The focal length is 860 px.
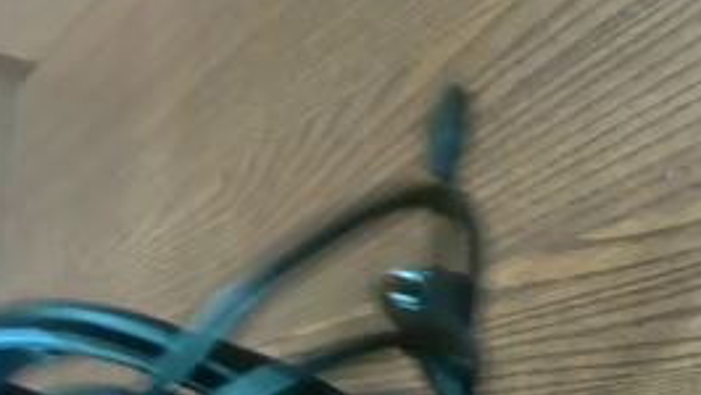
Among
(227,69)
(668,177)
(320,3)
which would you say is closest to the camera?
(668,177)

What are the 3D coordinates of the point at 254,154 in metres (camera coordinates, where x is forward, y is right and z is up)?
(0.562, -0.057, 0.026)

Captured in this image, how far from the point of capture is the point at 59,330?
0.154 m

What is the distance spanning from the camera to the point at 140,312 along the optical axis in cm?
64.9

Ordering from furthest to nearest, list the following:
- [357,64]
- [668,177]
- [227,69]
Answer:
[227,69] → [357,64] → [668,177]

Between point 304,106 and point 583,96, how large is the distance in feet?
0.713

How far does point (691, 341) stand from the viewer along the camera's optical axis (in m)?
0.277

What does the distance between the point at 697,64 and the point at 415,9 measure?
183 millimetres

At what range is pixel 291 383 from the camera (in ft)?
0.478

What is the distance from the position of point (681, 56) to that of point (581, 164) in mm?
58

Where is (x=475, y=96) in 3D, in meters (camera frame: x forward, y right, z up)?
(0.400, 0.059, 0.047)

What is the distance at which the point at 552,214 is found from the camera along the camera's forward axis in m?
0.344

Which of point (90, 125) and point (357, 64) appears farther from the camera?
point (90, 125)

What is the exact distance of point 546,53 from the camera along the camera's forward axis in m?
0.366

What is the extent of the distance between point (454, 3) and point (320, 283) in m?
0.162

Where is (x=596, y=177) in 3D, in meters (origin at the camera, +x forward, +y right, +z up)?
(0.328, 0.097, 0.008)

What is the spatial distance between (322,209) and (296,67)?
0.103 metres

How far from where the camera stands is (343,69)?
497 mm

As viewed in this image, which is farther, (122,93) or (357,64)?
(122,93)

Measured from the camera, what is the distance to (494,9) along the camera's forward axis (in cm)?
40.2

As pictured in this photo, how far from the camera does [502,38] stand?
0.393 m

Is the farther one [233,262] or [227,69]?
[227,69]

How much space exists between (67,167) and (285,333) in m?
0.434
